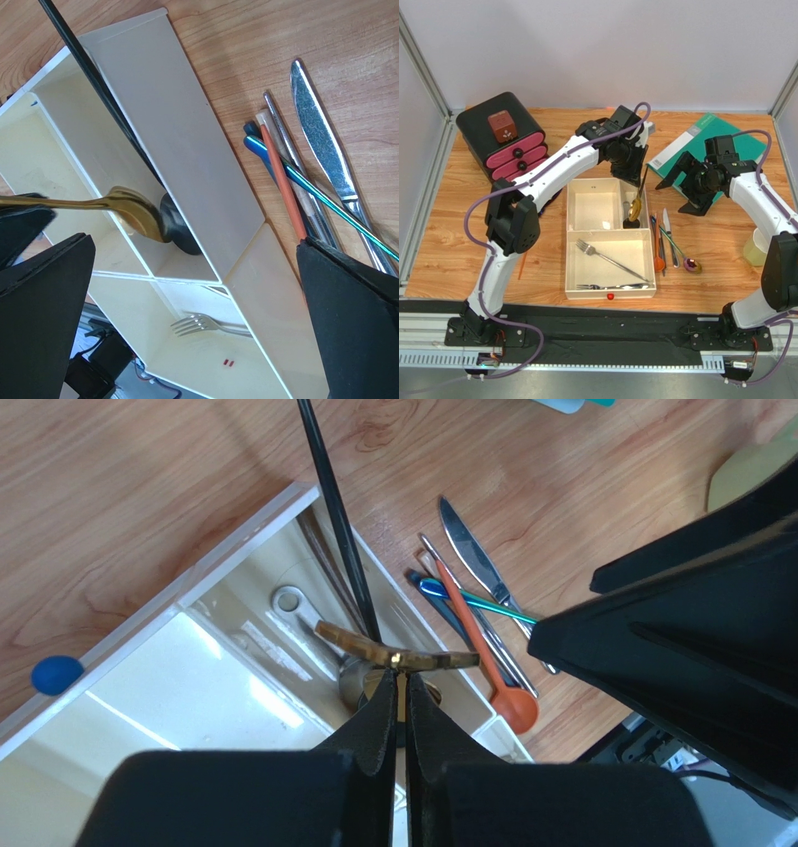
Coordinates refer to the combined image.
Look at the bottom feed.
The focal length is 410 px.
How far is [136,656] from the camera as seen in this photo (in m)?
0.226

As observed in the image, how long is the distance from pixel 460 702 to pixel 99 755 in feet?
0.710

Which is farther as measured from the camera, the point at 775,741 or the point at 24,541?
the point at 24,541

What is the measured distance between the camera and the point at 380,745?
79 mm

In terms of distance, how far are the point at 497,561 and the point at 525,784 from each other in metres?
0.276

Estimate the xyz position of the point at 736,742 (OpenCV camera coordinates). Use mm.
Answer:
(90, 31, 109)

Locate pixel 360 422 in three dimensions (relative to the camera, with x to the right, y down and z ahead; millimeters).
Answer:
(-25, -116, 229)

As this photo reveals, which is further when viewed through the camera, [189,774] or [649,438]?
[649,438]

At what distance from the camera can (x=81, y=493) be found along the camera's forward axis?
0.194 m

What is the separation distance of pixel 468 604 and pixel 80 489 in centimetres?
22.9

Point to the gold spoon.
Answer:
(375, 648)

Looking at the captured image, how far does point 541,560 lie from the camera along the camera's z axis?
12.17 inches

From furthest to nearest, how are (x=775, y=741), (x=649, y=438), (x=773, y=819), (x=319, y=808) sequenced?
(x=773, y=819), (x=649, y=438), (x=775, y=741), (x=319, y=808)

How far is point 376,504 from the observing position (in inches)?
9.78

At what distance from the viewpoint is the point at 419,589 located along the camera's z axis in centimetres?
26.9

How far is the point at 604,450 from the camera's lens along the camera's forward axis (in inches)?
11.61

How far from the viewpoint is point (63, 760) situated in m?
0.230

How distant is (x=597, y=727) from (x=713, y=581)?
1.123ft
